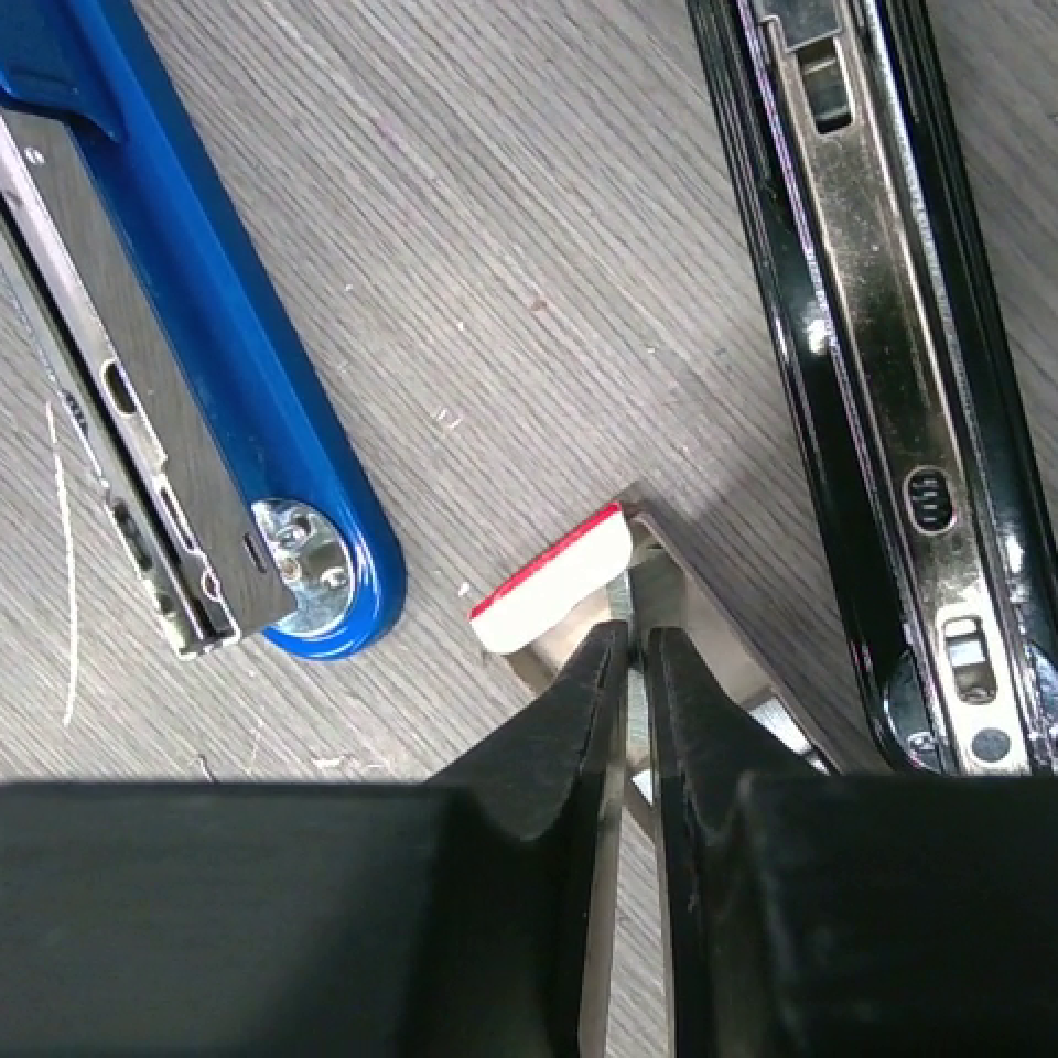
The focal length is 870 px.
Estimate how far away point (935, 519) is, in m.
0.119
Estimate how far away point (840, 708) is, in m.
0.159
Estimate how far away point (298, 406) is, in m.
0.163
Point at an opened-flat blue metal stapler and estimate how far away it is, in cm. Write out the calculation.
Pixel: (236, 494)
Edges: (52, 377), (265, 272)
Apparent span = sqrt((265 - 52)^2 + (377 - 272)^2) = 237 px
Actual span: about 4.1 cm
Depth = focal length * actual span / apparent span = 870 * 4.1 / 237 = 15.1 cm
